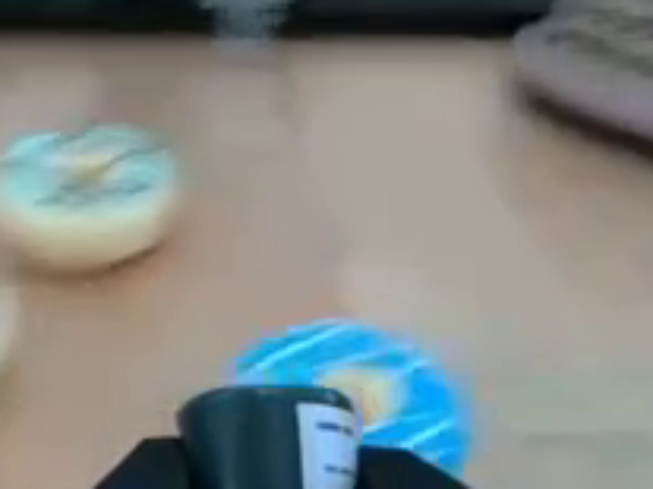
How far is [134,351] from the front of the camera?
0.379 meters

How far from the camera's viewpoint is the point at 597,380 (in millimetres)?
407

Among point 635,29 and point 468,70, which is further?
point 468,70

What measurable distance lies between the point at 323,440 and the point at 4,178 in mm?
339

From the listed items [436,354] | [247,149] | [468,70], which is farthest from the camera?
[468,70]

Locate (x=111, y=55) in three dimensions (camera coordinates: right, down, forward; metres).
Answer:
(-0.119, -0.104, 0.559)

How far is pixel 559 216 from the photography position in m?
0.494

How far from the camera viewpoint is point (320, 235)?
17.93 inches

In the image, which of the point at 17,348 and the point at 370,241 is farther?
the point at 370,241

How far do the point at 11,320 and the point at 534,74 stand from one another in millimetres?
315

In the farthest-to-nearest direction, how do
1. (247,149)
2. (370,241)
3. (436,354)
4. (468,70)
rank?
1. (468,70)
2. (247,149)
3. (370,241)
4. (436,354)

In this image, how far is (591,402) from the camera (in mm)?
397

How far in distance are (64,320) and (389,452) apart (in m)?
0.302

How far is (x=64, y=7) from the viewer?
563 millimetres

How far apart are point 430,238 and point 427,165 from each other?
0.196 ft

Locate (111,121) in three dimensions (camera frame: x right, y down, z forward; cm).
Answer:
(-10.8, -6.2, 50.5)

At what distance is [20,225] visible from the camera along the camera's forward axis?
0.397 m

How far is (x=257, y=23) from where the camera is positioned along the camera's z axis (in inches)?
23.16

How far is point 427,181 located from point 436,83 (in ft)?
0.328

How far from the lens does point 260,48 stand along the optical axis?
0.588 m

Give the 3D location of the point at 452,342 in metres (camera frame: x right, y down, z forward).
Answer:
(0.048, 0.039, 0.411)

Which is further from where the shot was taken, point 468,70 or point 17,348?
point 468,70

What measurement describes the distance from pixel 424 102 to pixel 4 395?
11.70 inches
